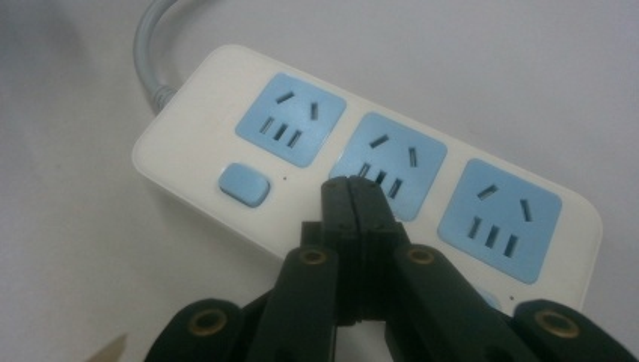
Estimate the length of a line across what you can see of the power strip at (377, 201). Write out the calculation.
Actual span ~ 16.4 cm
Edge pixels: (164, 110), (585, 290)
Span in the image = sqrt((585 - 164)**2 + (290 - 110)**2) = 458 px
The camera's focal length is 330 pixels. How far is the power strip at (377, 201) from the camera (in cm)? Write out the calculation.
Distance = focal length * actual span / span in the image = 330 * 16.4 / 458 = 11.8 cm
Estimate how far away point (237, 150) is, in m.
0.13
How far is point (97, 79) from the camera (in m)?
0.18
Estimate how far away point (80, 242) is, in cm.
14.6
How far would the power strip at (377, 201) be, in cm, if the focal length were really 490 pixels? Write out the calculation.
Distance = focal length * actual span / span in the image = 490 * 16.4 / 458 = 17.5 cm
